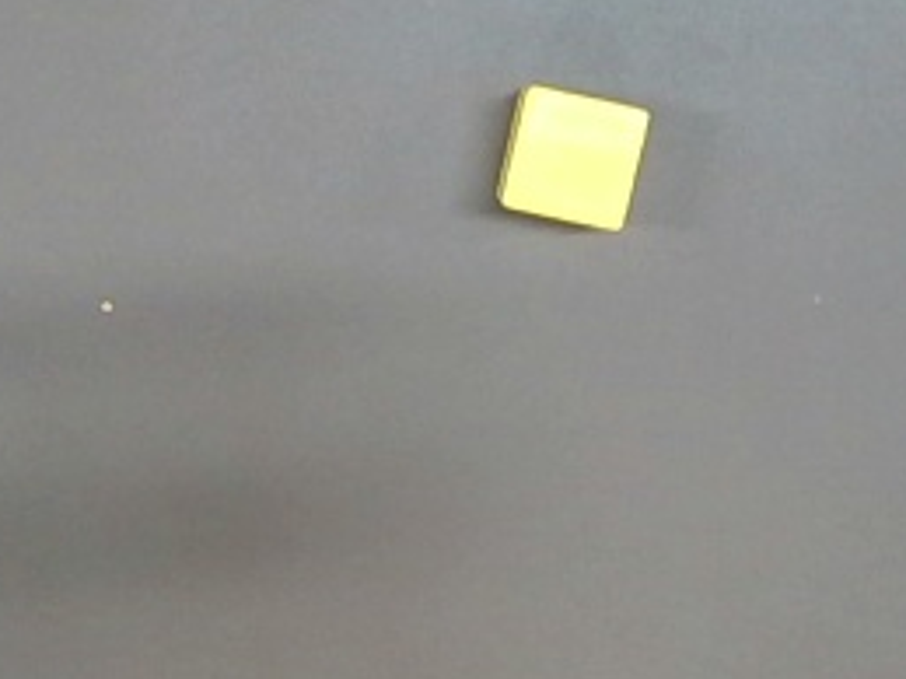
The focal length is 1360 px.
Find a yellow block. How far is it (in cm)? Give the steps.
Pixel: (578, 145)
Opposite edges: (507, 143), (634, 171)
Size in pixels = √((634 − 507)² + (171 − 143)²) = 130 px
Physical size ≈ 5.3 cm
Distance from the camera = focal length × physical size ÷ size in pixels = 1360 × 5.3 ÷ 130 = 55.4 cm
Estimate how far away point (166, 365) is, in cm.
60.6
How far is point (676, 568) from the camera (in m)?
0.617
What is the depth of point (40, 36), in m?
0.582
